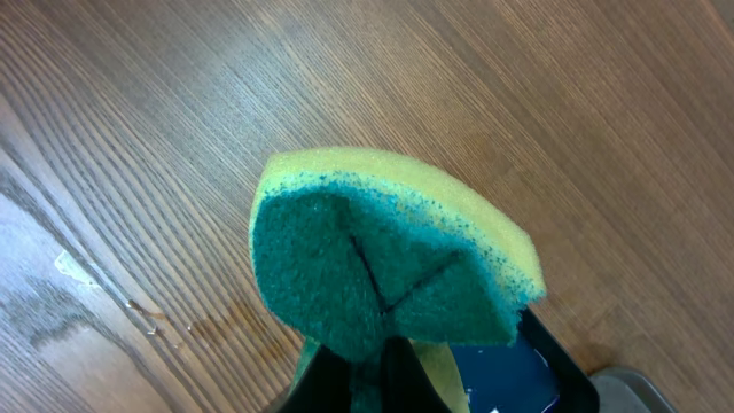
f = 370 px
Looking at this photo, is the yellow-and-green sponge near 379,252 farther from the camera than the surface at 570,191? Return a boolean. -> false
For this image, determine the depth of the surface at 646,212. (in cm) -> The camera is 35.0 cm from the surface at 646,212.
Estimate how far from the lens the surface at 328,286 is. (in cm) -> It's 7.4 cm away.
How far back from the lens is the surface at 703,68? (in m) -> Looks like 0.368 m.
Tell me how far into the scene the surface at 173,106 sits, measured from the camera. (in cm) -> I'd estimate 28.2 cm.
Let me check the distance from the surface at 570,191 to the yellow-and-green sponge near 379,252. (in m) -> Estimated: 0.321 m.
